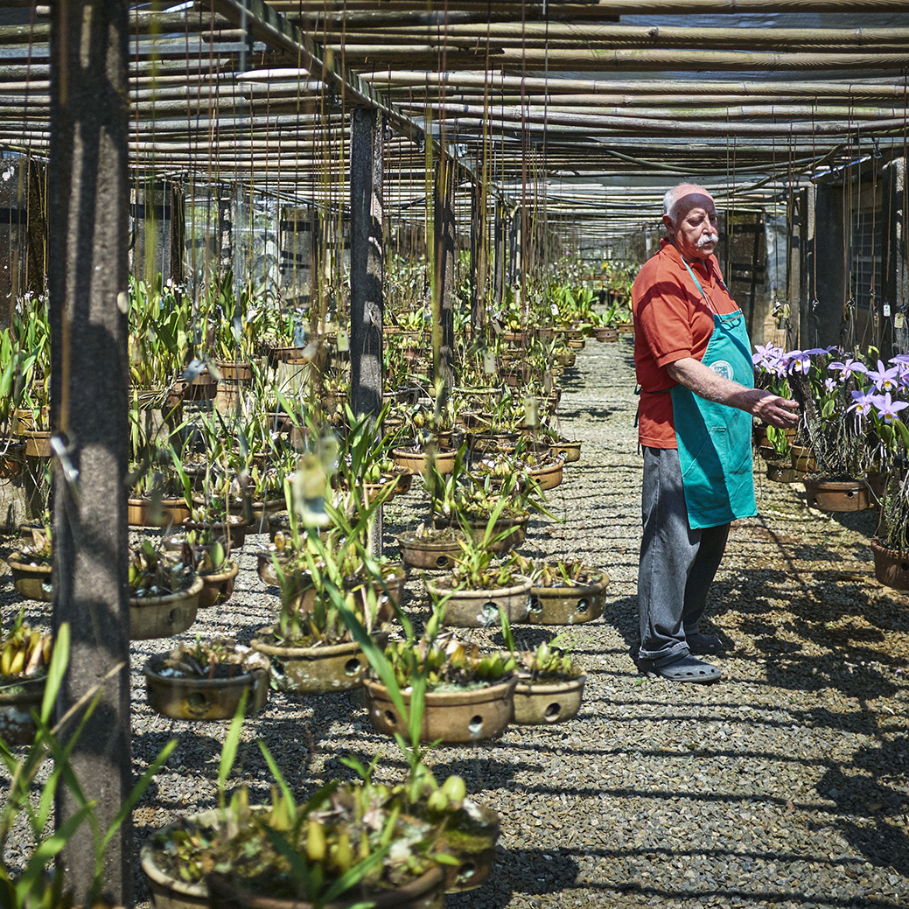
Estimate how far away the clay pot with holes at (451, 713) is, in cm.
215.2
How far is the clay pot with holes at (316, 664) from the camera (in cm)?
234.4
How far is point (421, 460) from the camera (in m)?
5.30
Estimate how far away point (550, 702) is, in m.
2.45
